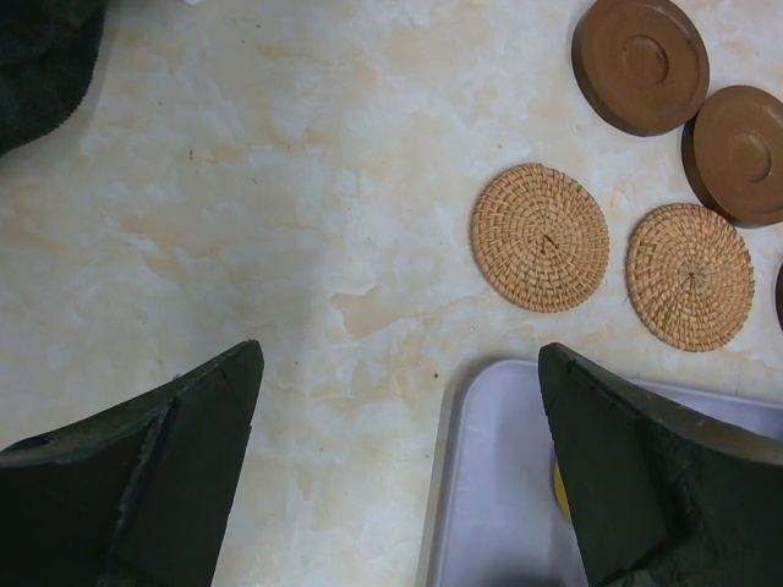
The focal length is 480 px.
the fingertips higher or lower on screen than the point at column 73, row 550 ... higher
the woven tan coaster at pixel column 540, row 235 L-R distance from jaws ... right: 9 centimeters
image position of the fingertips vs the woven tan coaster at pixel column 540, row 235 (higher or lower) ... lower
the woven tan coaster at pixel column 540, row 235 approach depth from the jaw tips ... 15 centimeters
